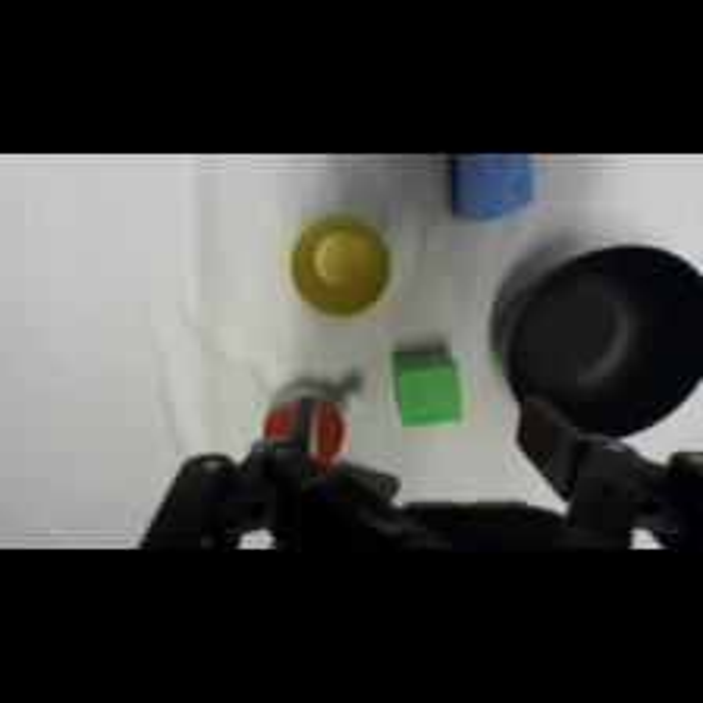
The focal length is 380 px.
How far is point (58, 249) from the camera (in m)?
0.368
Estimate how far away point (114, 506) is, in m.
0.457
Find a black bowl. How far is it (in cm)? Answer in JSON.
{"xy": [610, 340], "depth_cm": 37.8}
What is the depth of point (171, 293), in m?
0.379
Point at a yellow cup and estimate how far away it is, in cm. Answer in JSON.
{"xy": [340, 262], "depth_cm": 36.7}
